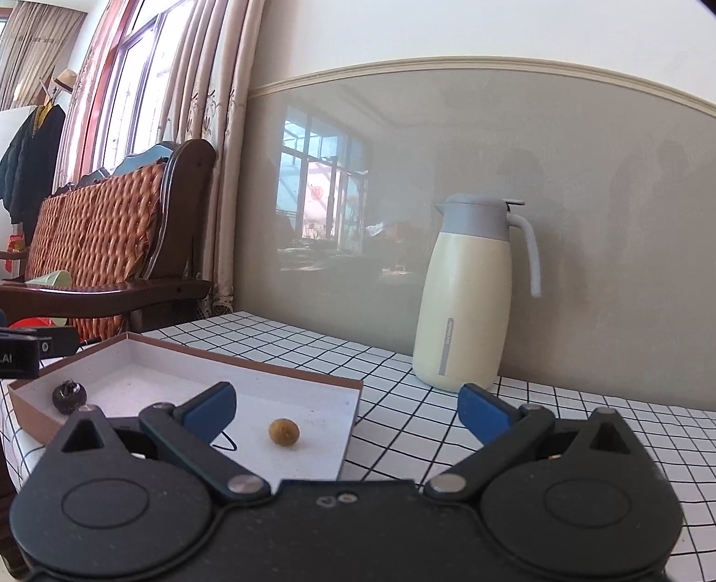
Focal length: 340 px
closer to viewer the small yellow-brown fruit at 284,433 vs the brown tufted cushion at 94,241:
the small yellow-brown fruit
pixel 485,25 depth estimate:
50.3 centimeters
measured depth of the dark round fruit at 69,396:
25.0 centimeters
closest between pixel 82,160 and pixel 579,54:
pixel 579,54
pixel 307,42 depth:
69.1 centimeters
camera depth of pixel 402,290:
62.8 centimeters
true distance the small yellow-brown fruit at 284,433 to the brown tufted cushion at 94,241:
90.9 centimeters
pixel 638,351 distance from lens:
43.5 centimeters
